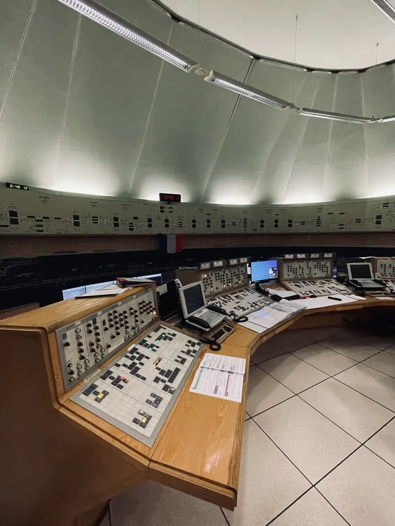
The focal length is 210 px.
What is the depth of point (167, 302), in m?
1.888
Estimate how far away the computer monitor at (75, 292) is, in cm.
293.9
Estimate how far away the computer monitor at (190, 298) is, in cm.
188.1
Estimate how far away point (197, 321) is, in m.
1.645
